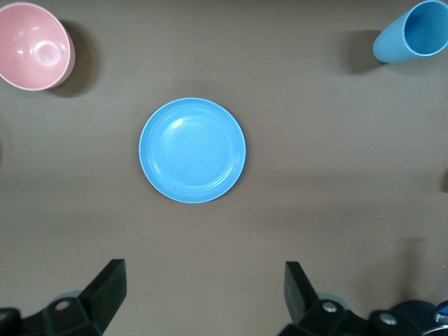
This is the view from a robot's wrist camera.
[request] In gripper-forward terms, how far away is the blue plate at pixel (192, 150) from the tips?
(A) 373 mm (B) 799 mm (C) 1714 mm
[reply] A
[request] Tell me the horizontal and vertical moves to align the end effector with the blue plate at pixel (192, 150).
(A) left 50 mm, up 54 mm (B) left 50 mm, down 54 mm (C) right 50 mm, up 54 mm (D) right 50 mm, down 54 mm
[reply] A
